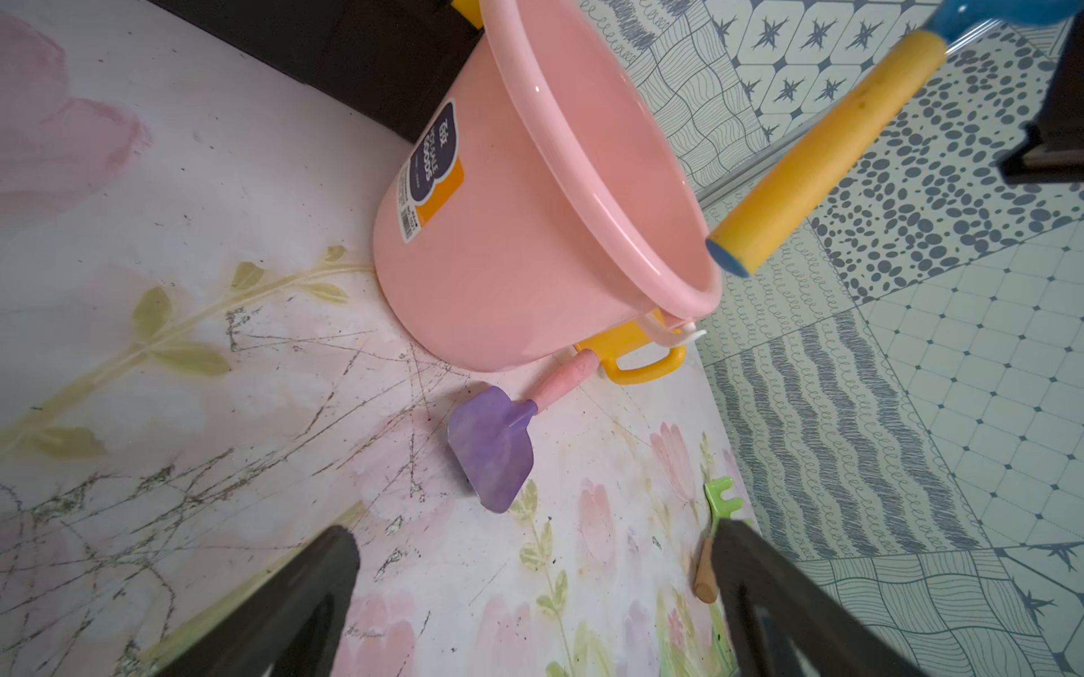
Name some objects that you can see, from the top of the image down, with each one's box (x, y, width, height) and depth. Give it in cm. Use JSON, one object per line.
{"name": "pink bucket", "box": [374, 0, 348, 372], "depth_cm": 16.9}
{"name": "blue toy with yellow handle", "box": [706, 0, 378, 278], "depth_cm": 15.8}
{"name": "purple toy shovel", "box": [448, 350, 152, 163], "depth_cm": 28.7}

